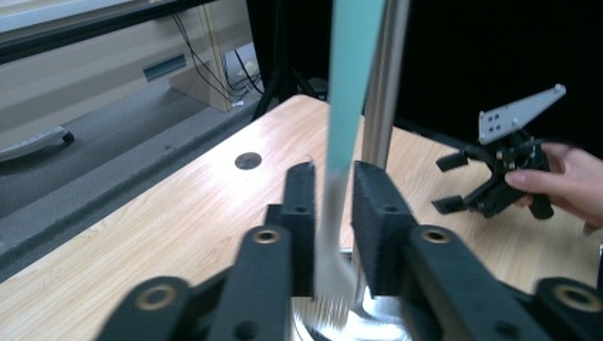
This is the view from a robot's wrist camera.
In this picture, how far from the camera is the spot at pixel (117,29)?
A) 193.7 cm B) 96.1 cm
B
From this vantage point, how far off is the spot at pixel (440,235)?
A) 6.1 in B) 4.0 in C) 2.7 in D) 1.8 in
C
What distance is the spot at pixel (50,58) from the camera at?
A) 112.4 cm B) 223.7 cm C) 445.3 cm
A
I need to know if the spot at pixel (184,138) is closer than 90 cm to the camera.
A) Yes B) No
B
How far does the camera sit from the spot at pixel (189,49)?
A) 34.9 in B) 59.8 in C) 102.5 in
B
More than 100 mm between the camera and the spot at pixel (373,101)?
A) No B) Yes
B
